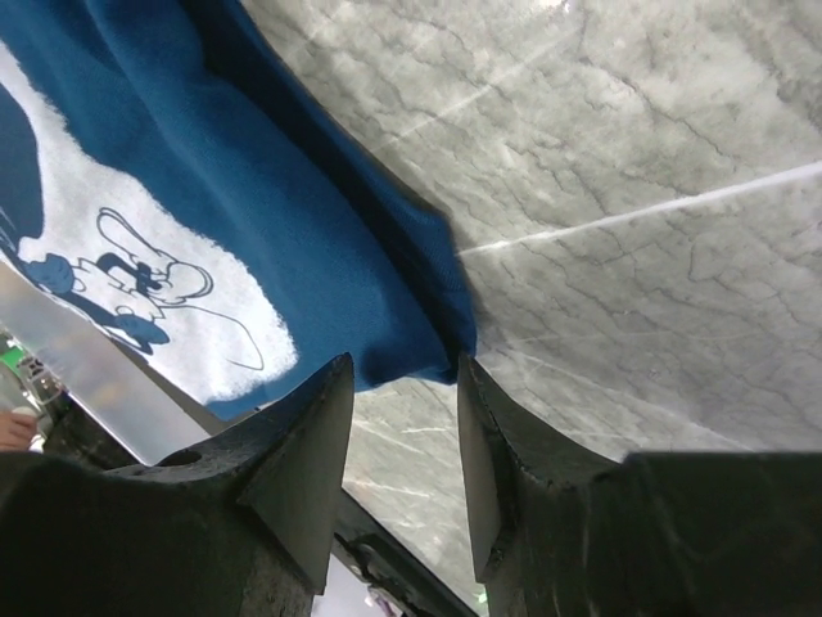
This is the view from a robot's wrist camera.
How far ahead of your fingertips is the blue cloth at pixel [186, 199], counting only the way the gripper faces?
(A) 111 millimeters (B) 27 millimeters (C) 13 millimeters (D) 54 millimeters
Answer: (D)
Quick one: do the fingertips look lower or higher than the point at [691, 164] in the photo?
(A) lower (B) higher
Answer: (A)
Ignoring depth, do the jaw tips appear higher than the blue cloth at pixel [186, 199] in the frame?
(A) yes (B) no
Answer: (B)
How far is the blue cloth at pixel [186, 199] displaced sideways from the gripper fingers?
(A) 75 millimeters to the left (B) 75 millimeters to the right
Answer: (A)
